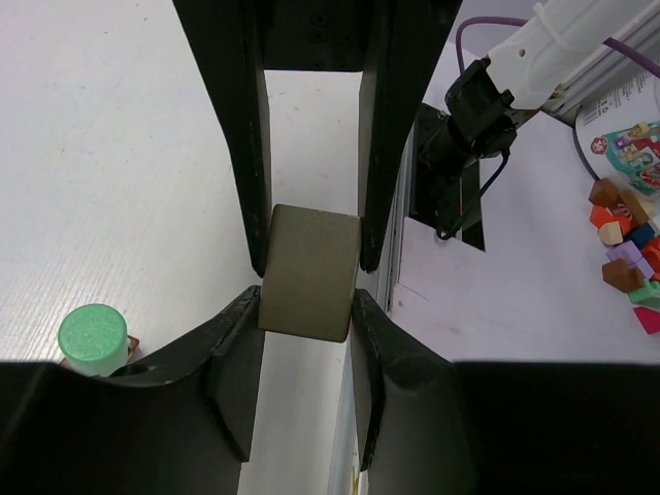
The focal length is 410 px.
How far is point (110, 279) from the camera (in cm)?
33.0
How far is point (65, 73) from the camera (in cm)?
39.0
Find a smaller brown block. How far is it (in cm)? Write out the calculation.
Position in the image: (603, 195)
Endpoints: (600, 205), (608, 180)
Size in pixels = sqrt((608 - 600)^2 + (205 - 180)^2) = 26 px
True size ≈ 4.6 cm
Depth = focal length * true size / size in pixels = 410 * 4.6 / 26 = 72.5 cm
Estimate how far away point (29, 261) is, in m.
0.312
